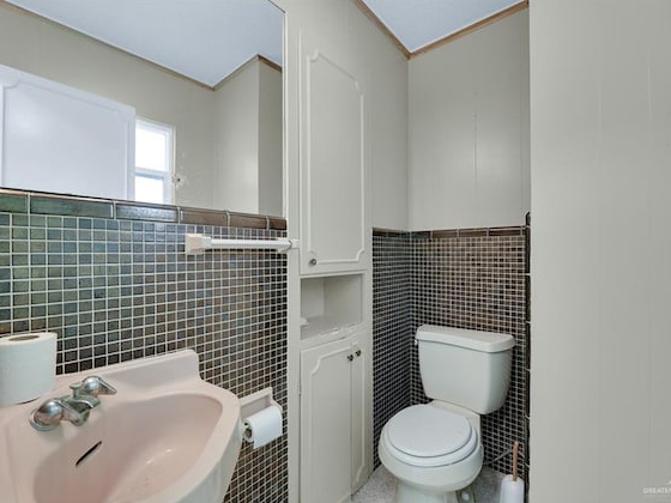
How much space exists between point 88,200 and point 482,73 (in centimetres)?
210

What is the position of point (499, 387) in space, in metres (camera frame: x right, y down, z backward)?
(0.84, 0.70, -1.66)

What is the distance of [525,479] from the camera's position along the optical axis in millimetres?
1537

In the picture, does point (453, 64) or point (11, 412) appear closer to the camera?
point (11, 412)

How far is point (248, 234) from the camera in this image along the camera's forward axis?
1203 mm

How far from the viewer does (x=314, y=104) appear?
1.43 m

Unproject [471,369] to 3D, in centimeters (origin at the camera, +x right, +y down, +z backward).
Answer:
(70, 61, -166)

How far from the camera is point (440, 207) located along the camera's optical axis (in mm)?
2064

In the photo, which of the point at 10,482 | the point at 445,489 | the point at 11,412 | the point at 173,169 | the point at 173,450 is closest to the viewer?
the point at 10,482

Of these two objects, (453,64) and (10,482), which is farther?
(453,64)

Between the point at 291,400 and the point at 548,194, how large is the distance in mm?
1220

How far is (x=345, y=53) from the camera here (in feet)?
5.38

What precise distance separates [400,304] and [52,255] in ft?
5.70

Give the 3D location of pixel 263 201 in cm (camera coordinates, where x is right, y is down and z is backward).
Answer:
(-29, -20, -125)

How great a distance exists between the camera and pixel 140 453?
32.3 inches

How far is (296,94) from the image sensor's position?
1345 millimetres

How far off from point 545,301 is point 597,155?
47 cm

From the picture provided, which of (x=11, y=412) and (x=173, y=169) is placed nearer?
(x=11, y=412)

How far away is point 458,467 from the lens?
1303mm

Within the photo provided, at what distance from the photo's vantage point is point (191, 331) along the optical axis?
1039mm

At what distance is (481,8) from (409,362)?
214 centimetres

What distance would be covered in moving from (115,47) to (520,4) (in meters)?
2.01

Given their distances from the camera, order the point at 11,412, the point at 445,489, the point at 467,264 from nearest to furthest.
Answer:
1. the point at 11,412
2. the point at 445,489
3. the point at 467,264
